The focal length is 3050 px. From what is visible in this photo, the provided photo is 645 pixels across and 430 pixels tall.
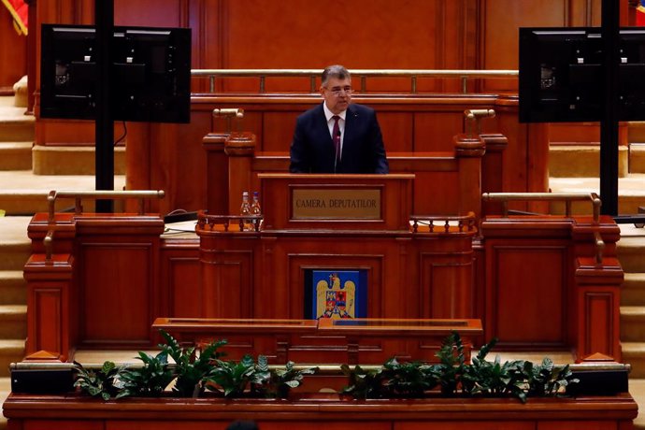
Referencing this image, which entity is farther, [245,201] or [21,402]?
[245,201]

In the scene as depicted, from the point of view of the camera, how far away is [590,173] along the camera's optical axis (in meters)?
20.3

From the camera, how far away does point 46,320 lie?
14109mm

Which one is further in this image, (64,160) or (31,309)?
(64,160)

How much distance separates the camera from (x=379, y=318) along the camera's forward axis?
13836 mm

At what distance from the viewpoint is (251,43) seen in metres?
21.9

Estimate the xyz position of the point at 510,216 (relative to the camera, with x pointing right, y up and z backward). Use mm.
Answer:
(923, -7, -14961)

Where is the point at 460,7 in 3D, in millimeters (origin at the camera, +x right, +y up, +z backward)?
(979, 1470, -21672)

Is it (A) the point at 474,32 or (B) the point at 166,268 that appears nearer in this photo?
(B) the point at 166,268

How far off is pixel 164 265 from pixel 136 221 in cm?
27

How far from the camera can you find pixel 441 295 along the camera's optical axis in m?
14.1

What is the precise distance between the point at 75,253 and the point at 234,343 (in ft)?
3.36

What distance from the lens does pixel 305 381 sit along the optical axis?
12734 mm

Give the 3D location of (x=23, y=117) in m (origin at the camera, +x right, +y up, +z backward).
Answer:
(-2.10, 0.69, -21.45)

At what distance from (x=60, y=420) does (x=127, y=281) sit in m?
3.73

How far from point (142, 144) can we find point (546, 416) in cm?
708

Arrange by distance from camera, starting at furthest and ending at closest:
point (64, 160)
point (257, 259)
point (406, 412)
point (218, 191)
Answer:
point (64, 160) > point (218, 191) > point (257, 259) > point (406, 412)

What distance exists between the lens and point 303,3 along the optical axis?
860 inches

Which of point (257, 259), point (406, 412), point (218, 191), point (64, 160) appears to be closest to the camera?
point (406, 412)

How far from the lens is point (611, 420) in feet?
36.3

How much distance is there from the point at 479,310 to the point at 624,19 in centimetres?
725

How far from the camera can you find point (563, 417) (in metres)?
11.0

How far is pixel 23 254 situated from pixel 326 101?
1.82 m
